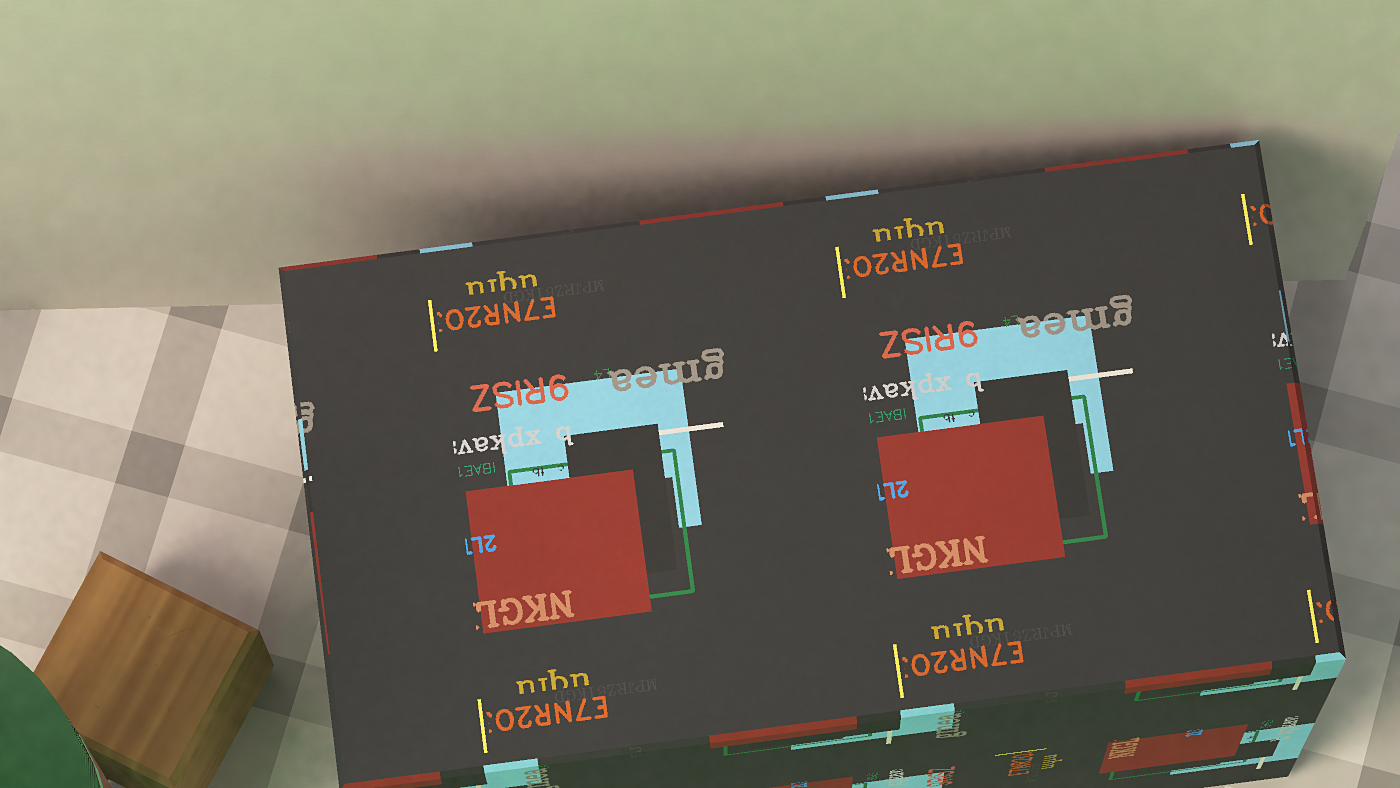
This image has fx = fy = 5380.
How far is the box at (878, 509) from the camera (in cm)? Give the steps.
Physical size ≈ 12.7 cm
Edge pixels: (315, 582), (1311, 453)
Size in the image = √((1311 − 315)² + (582 − 453)²) = 1004 px
Depth = focal length × physical size ÷ size in the image = 5380 × 12.7 ÷ 1004 = 68.1 cm
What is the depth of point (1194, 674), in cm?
67.2
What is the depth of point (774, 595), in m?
0.675
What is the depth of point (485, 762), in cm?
67.0
